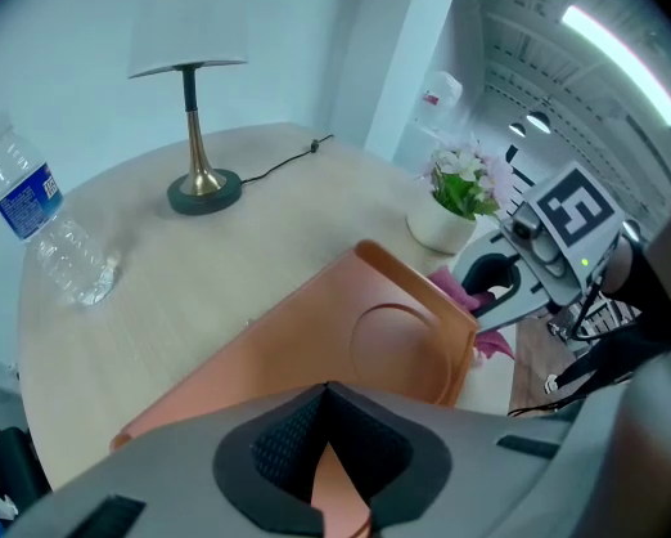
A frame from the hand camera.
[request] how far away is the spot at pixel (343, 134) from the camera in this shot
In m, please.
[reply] That's 0.985 m.
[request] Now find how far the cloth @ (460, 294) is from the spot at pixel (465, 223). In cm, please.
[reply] Approximately 19.9 cm.
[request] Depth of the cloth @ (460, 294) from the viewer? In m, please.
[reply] 0.174 m.
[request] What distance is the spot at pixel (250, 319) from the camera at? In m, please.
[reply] It's 0.185 m away.
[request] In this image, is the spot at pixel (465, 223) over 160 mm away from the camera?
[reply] Yep.
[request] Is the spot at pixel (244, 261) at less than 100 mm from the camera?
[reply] Nope.
